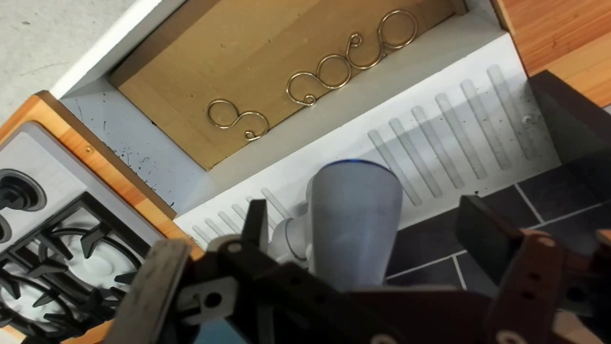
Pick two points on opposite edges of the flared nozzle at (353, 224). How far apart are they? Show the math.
Physical size ≈ 6.4 cm
Edge pixels: (309, 226), (398, 223)
Size in pixels = √((398 - 309)² + (226 - 223)²) = 89 px
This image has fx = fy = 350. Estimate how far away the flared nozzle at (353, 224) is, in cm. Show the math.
Depth = focal length · physical size / size in pixels = 350 · 6.4 / 89 = 25.2 cm
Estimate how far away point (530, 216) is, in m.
0.252
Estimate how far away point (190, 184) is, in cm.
40.4
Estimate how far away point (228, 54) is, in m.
0.352
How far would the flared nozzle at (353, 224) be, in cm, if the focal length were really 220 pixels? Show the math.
Depth = focal length · physical size / size in pixels = 220 · 6.4 / 89 = 15.8 cm
